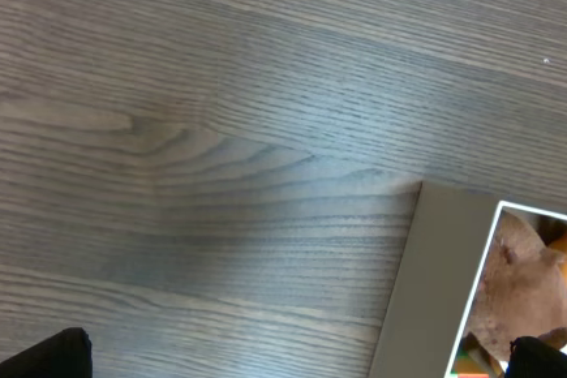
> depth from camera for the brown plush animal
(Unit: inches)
9.4
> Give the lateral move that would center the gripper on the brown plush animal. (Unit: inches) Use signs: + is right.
+4.9
